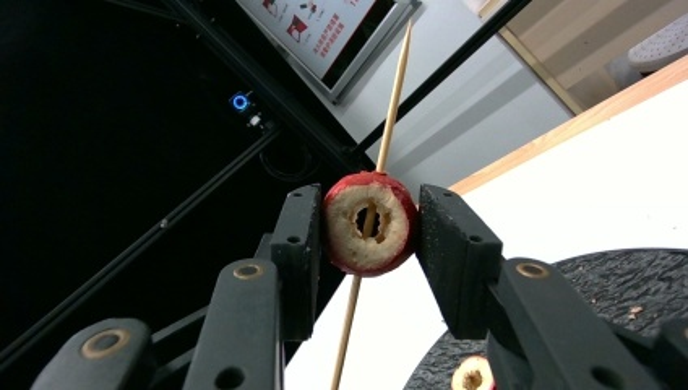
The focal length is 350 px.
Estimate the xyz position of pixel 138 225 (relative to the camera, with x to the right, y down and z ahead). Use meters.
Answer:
(-0.677, 0.097, 1.163)

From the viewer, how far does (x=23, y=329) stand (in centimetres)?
95.0

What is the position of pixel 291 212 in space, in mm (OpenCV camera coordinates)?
(-13, 4, 90)

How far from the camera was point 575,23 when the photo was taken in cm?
113.1

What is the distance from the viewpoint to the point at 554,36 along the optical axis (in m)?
1.179

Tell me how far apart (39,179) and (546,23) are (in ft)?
5.546

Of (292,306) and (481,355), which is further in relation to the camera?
(481,355)

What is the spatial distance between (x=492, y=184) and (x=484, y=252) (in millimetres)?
369

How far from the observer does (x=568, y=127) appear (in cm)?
39.5

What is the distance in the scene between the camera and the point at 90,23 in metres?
1.278

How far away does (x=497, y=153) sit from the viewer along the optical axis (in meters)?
1.478

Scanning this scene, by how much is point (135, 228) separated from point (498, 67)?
139.2 cm

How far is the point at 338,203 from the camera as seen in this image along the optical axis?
0.349 ft

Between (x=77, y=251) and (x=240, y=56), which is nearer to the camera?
(x=77, y=251)

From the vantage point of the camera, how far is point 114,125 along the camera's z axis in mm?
1217

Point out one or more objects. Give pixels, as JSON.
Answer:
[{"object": "skewer", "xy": [395, 98]}]

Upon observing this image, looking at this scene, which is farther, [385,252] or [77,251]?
[77,251]

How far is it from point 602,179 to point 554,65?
119.8cm
